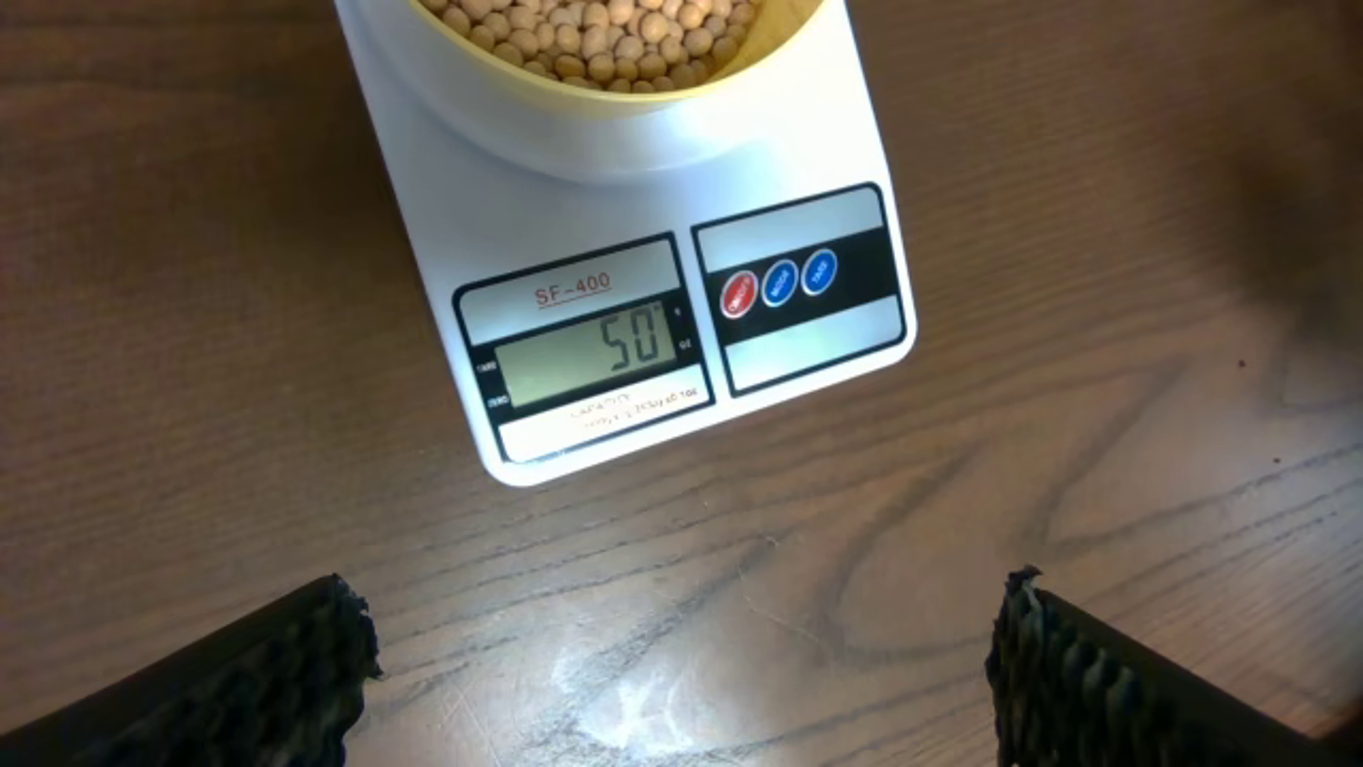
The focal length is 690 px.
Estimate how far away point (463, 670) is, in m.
0.217
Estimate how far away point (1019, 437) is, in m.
0.271
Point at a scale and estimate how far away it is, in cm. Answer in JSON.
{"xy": [661, 299], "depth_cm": 21.1}
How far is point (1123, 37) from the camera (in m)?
0.283
